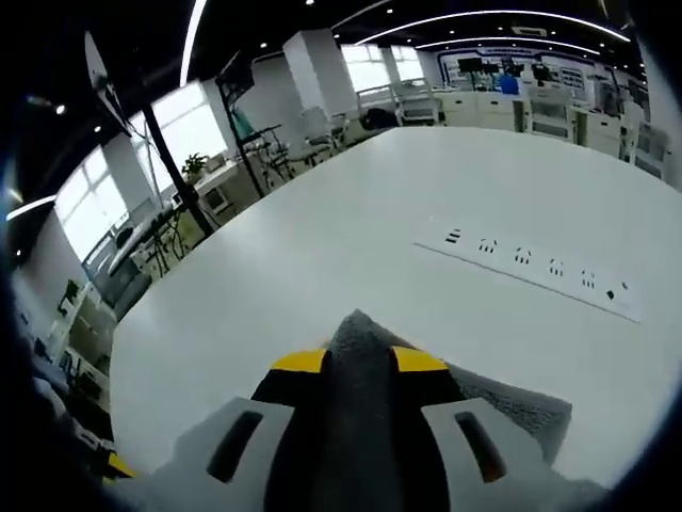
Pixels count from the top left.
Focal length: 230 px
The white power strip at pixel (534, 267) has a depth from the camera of 17.1cm.
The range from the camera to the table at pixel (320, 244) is 30.5cm.
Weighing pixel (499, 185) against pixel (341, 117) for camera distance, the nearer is pixel (499, 185).
